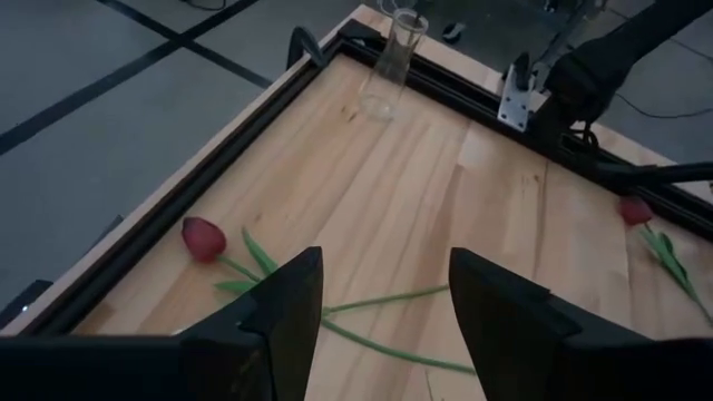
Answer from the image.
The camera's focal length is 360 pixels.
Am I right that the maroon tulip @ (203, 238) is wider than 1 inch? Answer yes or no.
Yes

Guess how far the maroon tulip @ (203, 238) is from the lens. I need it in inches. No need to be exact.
~13 inches

